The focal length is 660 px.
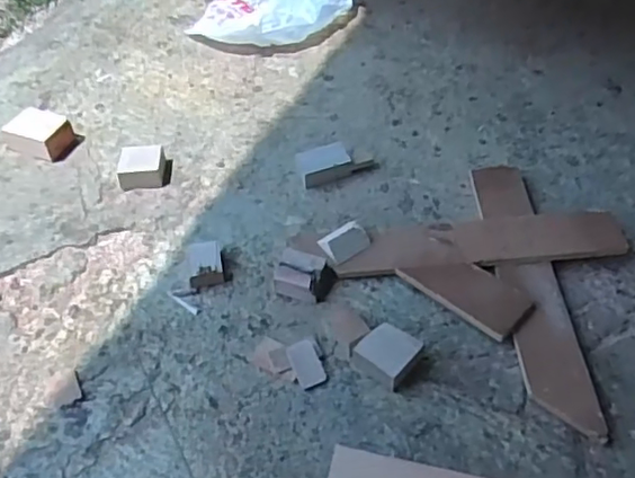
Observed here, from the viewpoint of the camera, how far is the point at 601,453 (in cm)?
61.8

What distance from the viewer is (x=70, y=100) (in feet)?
3.260

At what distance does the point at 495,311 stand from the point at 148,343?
1.231 ft

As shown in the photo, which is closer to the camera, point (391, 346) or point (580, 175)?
point (391, 346)

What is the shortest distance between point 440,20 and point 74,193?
25.23 inches

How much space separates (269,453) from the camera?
63.6 centimetres

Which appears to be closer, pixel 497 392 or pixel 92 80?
pixel 497 392

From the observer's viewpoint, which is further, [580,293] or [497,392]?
[580,293]

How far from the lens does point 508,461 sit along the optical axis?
62.0 cm

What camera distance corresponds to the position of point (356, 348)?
67.9cm

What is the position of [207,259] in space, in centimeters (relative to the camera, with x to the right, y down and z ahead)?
(-12.4, 2.4, 75.2)

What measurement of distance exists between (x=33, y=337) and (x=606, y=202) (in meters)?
0.694

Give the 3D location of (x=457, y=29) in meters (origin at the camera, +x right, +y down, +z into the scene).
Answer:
(0.226, -0.337, 1.072)

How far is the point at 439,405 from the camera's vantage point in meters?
0.661

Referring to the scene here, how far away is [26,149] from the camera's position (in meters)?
0.923

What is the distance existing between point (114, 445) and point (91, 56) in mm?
662

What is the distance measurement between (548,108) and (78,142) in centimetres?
66.2

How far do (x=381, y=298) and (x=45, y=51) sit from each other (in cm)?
71.9

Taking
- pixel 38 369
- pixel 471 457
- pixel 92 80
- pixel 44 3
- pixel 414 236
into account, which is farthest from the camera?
pixel 44 3

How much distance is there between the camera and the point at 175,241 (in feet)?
2.661

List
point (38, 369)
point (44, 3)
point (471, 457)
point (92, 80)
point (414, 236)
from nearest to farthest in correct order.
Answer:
point (471, 457), point (38, 369), point (414, 236), point (92, 80), point (44, 3)

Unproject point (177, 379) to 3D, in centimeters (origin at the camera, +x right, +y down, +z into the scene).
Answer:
(-14.6, 14.6, 69.3)

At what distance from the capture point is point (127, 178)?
2.815 feet
